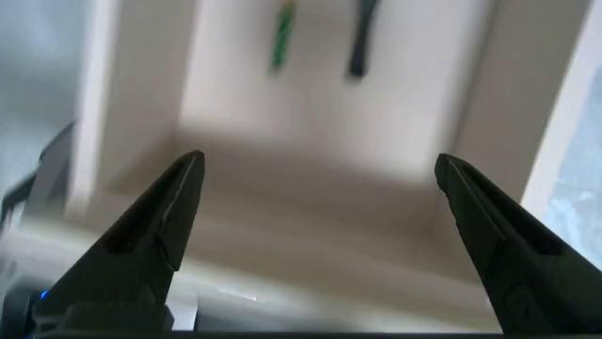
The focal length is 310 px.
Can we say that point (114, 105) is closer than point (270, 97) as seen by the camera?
Yes

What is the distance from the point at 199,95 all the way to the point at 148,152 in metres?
0.097

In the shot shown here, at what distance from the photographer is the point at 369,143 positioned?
0.382 meters

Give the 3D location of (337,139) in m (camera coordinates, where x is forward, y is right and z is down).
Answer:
(0.384, 0.047, -0.036)

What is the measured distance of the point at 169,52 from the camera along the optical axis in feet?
1.068

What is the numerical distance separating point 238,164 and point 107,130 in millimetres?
161

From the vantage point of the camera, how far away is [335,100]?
1.237ft

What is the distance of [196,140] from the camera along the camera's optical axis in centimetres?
39.0

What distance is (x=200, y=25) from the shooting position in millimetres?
365

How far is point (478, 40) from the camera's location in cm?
35.2

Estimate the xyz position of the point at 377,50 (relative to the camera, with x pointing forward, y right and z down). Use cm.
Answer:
(36.5, 9.4, -14.2)

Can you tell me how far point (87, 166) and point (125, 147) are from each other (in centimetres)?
4.4

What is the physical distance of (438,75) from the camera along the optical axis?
364 millimetres

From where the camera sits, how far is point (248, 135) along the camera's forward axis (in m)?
0.388

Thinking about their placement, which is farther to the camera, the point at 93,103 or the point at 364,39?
the point at 364,39

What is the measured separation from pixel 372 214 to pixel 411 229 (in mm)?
54

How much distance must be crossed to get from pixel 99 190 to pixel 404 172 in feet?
1.082

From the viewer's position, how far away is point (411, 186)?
1.274 ft

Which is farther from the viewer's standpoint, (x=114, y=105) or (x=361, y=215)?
(x=361, y=215)

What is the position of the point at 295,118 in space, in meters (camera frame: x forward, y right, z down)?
(0.383, -0.005, -0.063)

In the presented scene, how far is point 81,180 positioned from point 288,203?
22.4 cm
